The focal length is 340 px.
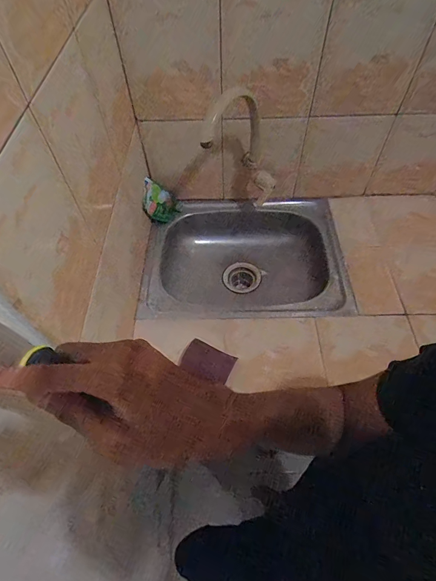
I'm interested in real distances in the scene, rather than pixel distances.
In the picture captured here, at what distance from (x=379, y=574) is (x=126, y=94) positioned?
3.206ft

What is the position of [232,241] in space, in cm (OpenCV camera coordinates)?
(4.2, -14.3, 99.7)

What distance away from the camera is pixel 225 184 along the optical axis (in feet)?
3.14

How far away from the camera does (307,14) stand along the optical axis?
627mm

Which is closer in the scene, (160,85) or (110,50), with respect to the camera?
(110,50)

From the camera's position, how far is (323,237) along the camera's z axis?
0.86 meters

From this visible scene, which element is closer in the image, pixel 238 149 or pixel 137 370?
pixel 137 370

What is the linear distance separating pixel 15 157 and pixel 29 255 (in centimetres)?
10.0

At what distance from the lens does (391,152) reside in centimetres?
85.5

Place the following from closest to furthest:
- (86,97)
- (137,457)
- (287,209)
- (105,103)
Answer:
(137,457) < (86,97) < (105,103) < (287,209)

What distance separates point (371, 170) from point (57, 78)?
0.76 meters

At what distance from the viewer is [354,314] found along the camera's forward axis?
0.75 metres

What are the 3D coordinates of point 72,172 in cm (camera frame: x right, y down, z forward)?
(-19.8, -15.9, 46.3)

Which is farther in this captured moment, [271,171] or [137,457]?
[271,171]

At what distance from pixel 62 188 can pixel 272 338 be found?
1.596 ft

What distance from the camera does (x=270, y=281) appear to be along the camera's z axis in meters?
0.99

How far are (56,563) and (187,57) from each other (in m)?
0.85

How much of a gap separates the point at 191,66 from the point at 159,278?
46.5 cm

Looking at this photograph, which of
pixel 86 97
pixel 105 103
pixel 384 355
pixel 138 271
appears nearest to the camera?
pixel 86 97

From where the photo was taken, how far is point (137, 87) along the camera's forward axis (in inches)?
28.35

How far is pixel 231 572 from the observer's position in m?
0.66

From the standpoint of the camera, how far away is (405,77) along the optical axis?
658 mm

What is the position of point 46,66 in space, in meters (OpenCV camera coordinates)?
(-0.198, -0.258, 0.394)
